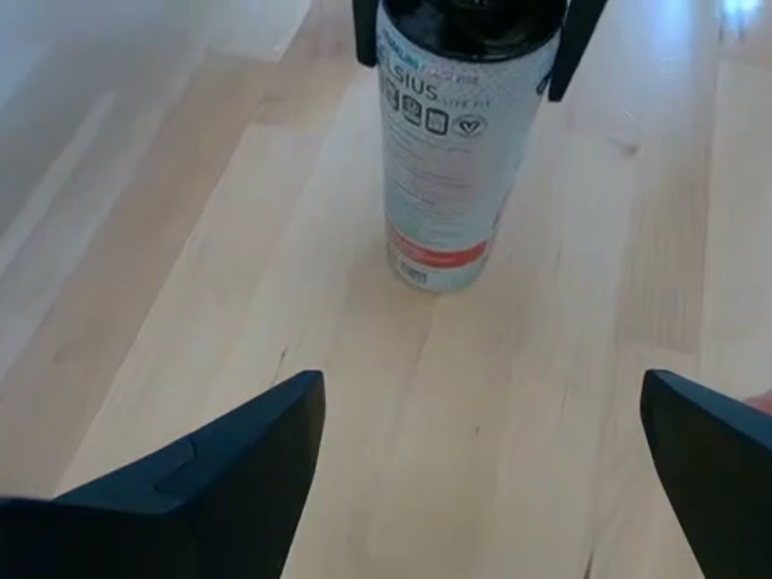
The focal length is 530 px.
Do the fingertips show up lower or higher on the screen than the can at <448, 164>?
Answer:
lower
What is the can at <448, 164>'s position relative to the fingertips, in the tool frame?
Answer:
left: 0.1 inches / up: 1.5 inches / forward: 3.6 inches
